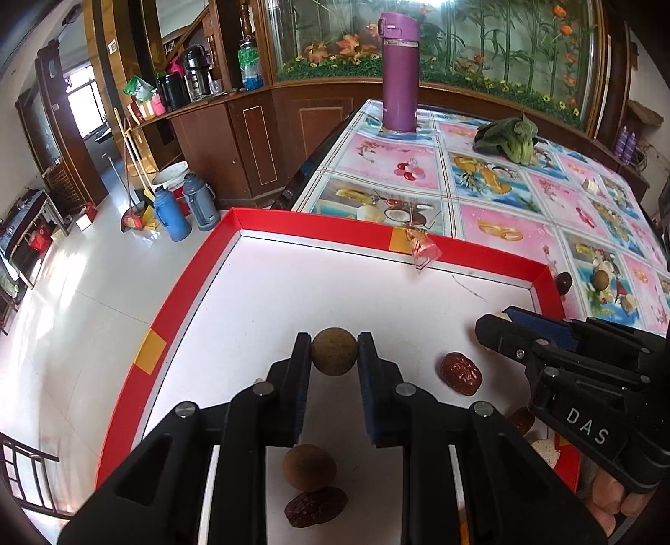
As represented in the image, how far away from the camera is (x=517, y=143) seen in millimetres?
292

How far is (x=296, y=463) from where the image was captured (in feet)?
0.285

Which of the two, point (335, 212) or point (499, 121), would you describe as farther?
point (499, 121)

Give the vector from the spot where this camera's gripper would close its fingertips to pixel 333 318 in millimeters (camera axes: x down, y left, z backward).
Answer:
(-8, -1, -29)

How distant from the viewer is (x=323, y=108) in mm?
1081

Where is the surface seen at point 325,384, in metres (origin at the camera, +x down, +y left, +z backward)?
(0.059, 0.004, -0.131)

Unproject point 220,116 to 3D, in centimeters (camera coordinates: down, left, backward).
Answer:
(-80.7, 56.8, -103.2)

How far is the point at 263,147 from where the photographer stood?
1.261 meters

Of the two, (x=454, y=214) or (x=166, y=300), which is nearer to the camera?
(x=166, y=300)

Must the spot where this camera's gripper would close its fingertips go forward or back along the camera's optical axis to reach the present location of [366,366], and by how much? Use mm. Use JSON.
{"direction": "back", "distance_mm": 38}

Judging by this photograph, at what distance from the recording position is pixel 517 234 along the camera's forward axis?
0.703ft

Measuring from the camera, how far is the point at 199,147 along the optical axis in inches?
47.39

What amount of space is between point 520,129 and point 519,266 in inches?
11.02

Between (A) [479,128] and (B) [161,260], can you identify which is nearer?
(A) [479,128]

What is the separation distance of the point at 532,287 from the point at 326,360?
180 mm

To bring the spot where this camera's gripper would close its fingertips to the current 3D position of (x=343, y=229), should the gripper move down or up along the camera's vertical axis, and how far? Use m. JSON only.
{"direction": "up", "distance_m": 0.068}

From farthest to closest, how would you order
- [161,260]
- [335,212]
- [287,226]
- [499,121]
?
[161,260]
[499,121]
[335,212]
[287,226]

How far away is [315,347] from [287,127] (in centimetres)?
139.7

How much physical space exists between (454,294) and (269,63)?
138.4 centimetres

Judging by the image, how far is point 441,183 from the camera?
0.900ft

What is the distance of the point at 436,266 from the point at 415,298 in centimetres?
3.5

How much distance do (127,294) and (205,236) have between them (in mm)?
610

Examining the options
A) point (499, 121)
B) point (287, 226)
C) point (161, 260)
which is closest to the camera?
point (287, 226)

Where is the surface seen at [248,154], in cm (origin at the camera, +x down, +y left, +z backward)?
(-66.8, 46.2, -125.0)

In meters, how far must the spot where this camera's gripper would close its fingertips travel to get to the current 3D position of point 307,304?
0.042

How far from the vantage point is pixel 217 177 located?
1357 millimetres

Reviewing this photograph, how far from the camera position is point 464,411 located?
0.226 ft
